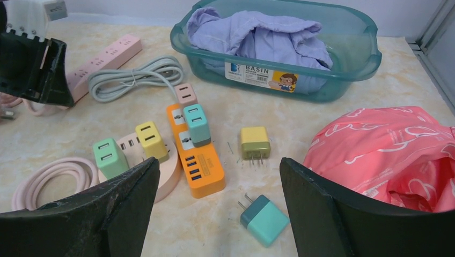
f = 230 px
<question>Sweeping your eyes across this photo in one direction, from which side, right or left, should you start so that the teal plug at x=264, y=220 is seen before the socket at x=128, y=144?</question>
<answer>right</answer>
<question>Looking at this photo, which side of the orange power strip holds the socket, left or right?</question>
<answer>left</answer>
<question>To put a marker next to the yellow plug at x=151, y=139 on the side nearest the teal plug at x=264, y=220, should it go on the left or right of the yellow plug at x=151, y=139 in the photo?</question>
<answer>right</answer>
